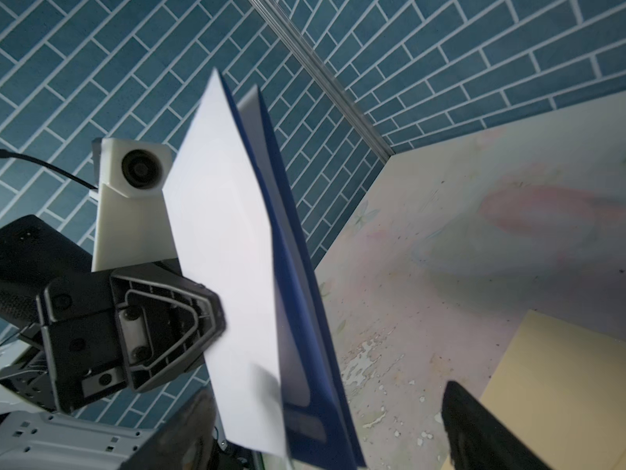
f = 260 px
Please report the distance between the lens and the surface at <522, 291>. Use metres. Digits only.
0.286
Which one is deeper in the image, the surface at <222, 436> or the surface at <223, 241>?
surface at <222, 436>
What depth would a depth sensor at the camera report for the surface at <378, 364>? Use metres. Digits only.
0.376
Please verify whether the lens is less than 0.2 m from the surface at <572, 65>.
nope
